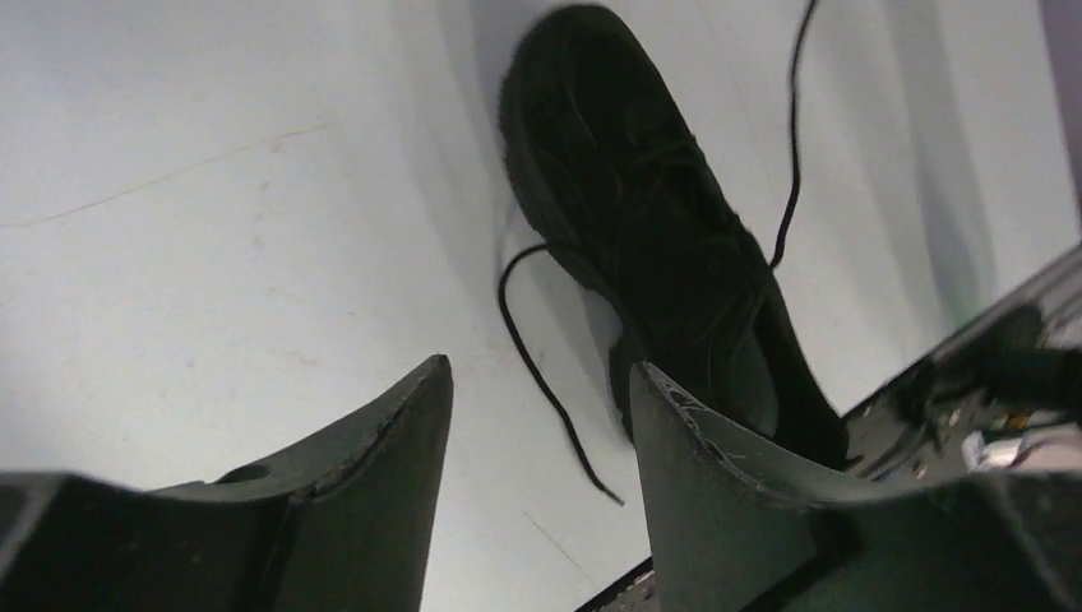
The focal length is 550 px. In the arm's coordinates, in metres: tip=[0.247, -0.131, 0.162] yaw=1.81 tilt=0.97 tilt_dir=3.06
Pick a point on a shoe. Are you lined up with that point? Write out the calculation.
Shoe: at (618, 191)
Where the gripper would land, going straight down: (418, 344)
Gap right in the picture ≈ 0.081 m
Gap up in the picture ≈ 0.074 m
Picture right, in the arm's axes = (cos(yaw), sin(yaw)) = (cos(1.81), sin(1.81)) = (-0.237, 0.972)
Picture up, in the arm's axes = (-sin(yaw), cos(yaw)) = (-0.972, -0.237)
Move = gap right × picture right + gap up × picture up = 0.081 × (-0.237, 0.972) + 0.074 × (-0.972, -0.237) = (-0.091, 0.061) m
Goal = tip + move = (0.247, -0.131) + (-0.091, 0.061) = (0.156, -0.070) m
Length of the move = √((-0.091)² + 0.061²) = 0.110 m
Lined up (within 0.02 m)? 0.110 ≥ 0.02, so no
